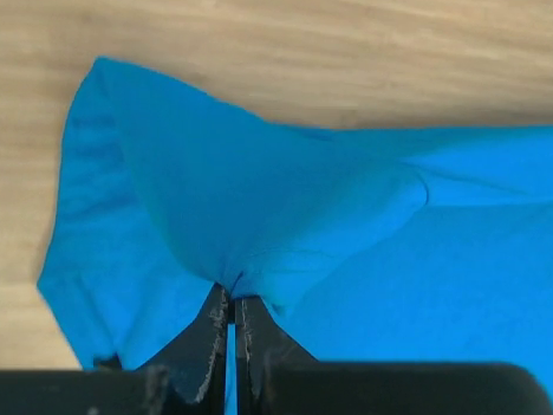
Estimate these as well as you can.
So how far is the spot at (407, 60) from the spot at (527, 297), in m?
approximately 0.219 m
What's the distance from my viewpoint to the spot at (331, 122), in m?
approximately 0.321 m
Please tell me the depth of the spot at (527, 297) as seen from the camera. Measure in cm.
approximately 39.2 cm
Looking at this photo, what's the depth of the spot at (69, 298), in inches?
approximately 10.8 in
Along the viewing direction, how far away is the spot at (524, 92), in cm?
approximately 36.9 cm
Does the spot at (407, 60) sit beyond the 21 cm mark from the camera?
yes
